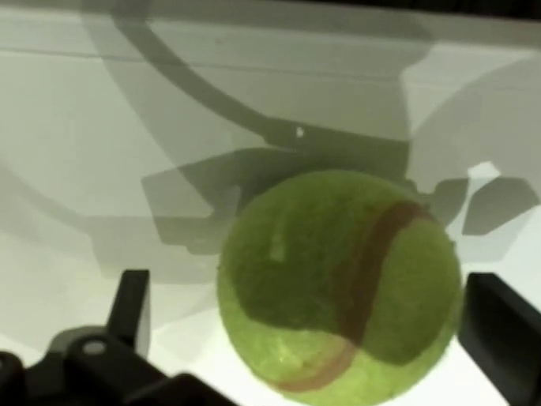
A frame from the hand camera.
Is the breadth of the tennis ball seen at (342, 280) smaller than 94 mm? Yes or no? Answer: Yes
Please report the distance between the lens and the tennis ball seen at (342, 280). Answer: 137 mm
